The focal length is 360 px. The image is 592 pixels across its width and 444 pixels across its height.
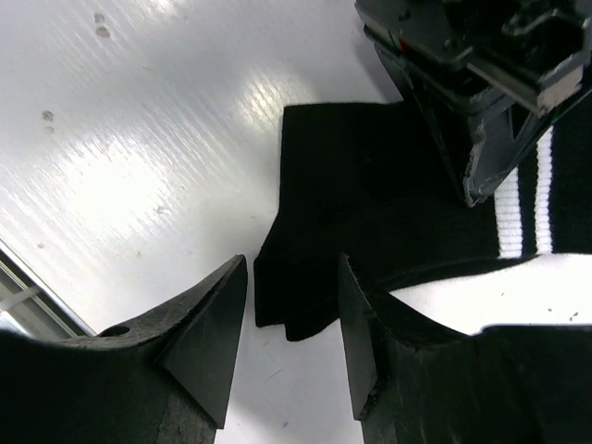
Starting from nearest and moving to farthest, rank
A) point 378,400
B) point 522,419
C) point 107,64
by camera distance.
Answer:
point 522,419 → point 378,400 → point 107,64

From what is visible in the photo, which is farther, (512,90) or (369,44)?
(369,44)

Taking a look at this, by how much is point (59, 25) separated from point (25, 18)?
1.1 cm

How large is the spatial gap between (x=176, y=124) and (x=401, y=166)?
98 millimetres

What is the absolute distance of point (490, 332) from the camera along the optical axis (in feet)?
0.11

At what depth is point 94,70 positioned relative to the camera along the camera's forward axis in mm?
141

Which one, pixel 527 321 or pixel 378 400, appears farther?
pixel 527 321

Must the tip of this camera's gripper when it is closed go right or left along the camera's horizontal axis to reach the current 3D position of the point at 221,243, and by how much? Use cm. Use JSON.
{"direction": "left", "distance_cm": 3.0}

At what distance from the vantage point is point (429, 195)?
0.532 feet

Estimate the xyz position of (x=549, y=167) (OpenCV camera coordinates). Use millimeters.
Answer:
(111, -24, 162)

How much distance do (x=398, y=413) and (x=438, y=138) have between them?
0.316 feet

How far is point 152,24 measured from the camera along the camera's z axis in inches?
5.64

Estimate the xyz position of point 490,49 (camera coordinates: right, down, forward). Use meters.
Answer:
(0.039, -0.036, 0.075)

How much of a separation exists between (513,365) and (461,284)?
0.528 ft

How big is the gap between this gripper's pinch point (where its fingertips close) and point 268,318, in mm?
30

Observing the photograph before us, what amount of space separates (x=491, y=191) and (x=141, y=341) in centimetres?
14.7

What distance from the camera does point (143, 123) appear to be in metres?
0.15

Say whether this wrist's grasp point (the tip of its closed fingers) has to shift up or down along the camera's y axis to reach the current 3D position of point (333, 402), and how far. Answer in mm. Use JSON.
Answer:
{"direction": "down", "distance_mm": 69}

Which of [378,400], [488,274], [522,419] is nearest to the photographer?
[522,419]

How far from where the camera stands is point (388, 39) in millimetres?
111

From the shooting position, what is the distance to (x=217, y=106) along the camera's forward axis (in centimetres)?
15.1

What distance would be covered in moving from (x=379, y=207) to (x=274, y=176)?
0.05m

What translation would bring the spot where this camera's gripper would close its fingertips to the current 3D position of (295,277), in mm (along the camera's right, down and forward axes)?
(2, 7, 13)

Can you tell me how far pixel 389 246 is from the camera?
165mm

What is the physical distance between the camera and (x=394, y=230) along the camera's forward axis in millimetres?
162

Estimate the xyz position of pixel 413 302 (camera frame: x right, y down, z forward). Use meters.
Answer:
(0.053, 0.040, 0.176)
